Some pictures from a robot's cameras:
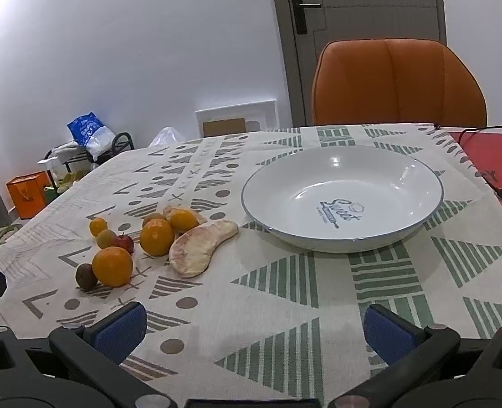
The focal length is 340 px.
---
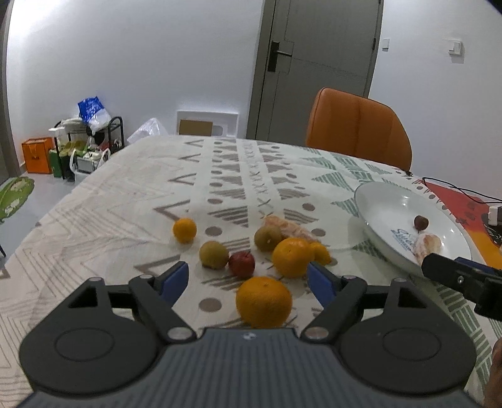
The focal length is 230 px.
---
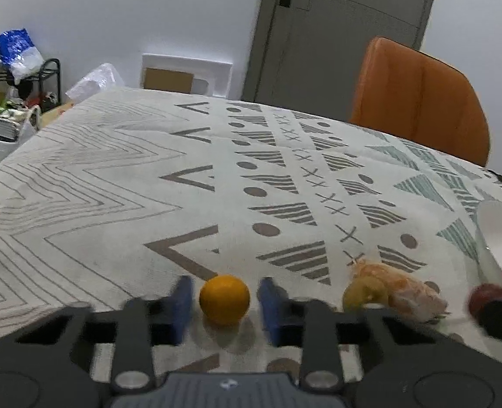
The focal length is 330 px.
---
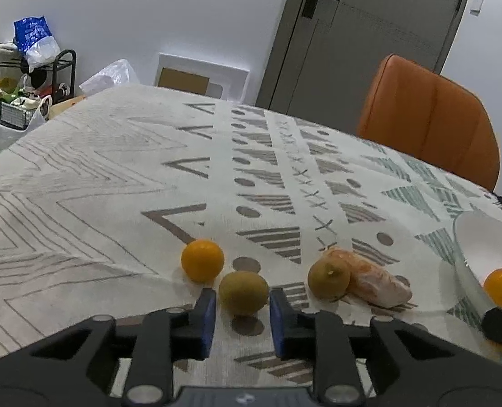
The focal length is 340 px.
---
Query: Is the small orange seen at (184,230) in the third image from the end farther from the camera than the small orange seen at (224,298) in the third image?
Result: Yep
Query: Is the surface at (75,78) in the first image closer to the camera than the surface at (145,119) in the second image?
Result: Nope
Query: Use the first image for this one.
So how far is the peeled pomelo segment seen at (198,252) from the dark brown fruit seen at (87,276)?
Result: 11.8 centimeters
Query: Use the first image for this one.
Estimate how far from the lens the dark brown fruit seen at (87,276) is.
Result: 30.8 centimeters
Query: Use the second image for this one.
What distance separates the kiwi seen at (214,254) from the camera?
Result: 20.7 centimeters
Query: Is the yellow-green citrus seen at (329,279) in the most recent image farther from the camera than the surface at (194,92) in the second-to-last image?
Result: Nope
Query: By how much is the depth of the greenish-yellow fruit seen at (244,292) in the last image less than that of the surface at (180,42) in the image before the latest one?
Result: 126.6 centimeters
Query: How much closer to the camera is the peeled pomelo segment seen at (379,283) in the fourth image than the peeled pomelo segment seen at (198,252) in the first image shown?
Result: 11.1 centimeters
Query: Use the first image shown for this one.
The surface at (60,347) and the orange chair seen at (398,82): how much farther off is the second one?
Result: 74.0 centimeters
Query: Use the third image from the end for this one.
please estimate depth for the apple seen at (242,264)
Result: 20.4 centimeters
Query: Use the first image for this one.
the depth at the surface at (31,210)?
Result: 229.5 centimeters
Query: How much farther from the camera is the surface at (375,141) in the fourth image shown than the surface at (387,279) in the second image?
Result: 45.2 centimeters
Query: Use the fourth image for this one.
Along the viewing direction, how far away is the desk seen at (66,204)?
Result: 21.0 centimeters
